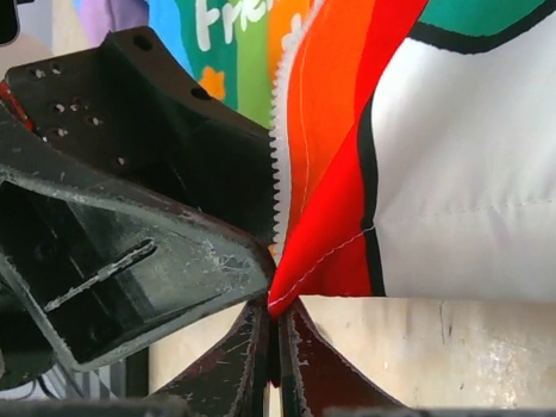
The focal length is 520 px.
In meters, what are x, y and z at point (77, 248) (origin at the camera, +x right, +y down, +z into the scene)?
(-0.060, 0.012, 0.156)

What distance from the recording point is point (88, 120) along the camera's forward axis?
186mm

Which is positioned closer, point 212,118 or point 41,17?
point 212,118

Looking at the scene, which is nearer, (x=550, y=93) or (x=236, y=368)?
(x=236, y=368)

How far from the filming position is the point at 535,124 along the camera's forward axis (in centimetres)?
13.0

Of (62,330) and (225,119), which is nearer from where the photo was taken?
(62,330)

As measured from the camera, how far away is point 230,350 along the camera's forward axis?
97 mm

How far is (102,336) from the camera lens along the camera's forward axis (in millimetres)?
158

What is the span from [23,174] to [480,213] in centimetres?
12.4

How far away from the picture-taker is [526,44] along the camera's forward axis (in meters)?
0.131

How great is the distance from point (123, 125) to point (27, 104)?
0.104ft

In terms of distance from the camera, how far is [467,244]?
14.7 centimetres

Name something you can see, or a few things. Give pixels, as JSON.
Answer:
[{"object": "jacket", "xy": [322, 262]}]

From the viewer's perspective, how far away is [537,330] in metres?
0.142

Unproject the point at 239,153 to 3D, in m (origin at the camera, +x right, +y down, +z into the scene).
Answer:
(-0.012, -0.018, 0.174)

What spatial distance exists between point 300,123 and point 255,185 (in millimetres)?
60

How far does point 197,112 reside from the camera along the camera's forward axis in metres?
0.179

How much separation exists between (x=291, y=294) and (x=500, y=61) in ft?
0.272
